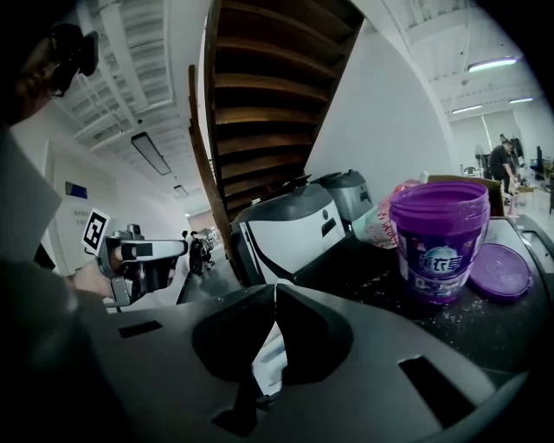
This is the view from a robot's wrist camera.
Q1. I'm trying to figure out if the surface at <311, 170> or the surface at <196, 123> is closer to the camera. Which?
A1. surface at <196, 123>

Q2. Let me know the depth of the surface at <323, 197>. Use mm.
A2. 658

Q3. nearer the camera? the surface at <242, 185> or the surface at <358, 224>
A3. surface at <358, 224>

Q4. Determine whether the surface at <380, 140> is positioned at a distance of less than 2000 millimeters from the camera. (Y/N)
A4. Y

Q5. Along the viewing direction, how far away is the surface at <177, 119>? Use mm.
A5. 1283

